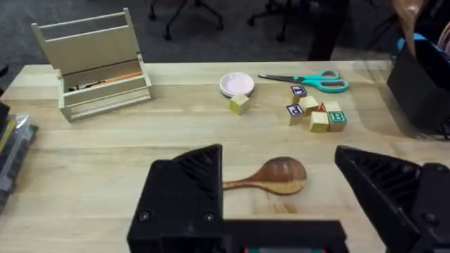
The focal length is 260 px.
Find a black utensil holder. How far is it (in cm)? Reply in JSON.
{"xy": [419, 77], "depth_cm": 45.6}
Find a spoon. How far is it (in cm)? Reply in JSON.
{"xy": [280, 176], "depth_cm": 44.2}
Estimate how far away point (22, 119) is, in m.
0.501
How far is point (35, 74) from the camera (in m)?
0.645
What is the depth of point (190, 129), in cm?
52.7
